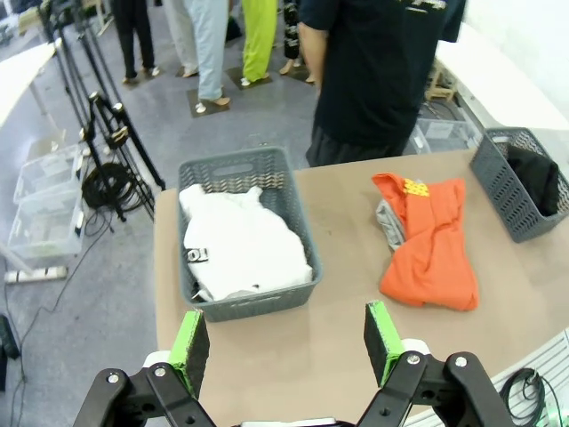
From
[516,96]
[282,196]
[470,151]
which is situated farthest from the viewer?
[516,96]

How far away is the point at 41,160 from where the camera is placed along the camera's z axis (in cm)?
180.0

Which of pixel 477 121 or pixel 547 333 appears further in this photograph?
pixel 477 121

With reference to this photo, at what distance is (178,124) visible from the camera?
219.4cm

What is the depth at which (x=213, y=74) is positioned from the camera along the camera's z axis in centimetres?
201.9

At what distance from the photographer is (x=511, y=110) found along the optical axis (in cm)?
101.0

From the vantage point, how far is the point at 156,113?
2.279 metres

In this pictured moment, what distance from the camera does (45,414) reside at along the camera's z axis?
1.050 metres

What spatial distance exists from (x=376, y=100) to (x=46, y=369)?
1.888 metres

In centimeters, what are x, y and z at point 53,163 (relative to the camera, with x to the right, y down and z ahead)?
(-164.8, -36.7, 186.4)

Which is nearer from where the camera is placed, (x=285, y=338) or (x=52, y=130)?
(x=285, y=338)

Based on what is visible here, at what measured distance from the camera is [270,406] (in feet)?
1.585

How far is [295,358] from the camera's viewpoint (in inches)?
20.94

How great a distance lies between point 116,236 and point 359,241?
4.915 ft

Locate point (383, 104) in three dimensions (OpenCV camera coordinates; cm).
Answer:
(28.1, -31.0, 84.1)

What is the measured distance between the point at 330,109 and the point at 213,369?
754 mm

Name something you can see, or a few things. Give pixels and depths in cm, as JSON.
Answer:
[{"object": "black garment", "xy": [536, 177], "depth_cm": 59.9}, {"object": "black T-shirt", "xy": [373, 71], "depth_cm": 76.1}]

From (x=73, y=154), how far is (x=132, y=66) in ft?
3.478
